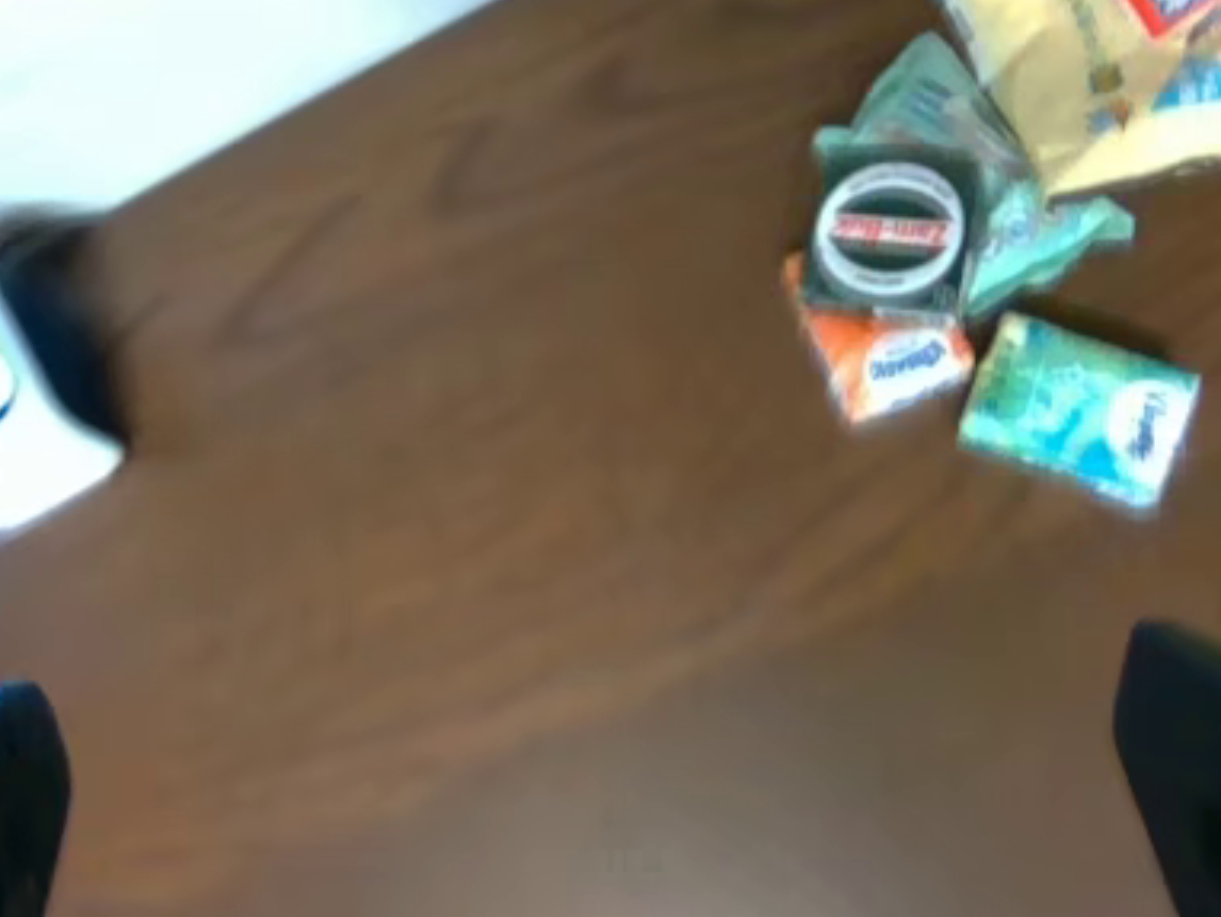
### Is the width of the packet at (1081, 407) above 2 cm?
yes

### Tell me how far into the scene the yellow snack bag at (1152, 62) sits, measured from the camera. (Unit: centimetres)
39.0

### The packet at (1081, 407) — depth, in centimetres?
38.8

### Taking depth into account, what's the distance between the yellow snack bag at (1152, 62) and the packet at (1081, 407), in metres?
0.134

